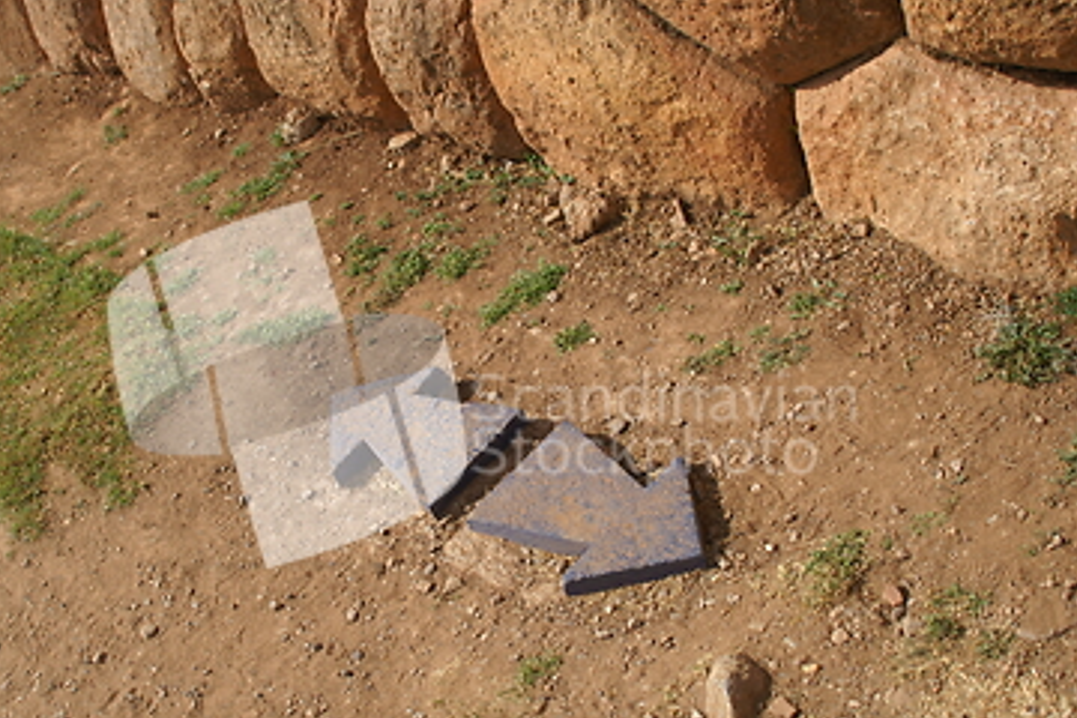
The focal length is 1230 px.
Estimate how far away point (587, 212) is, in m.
5.33
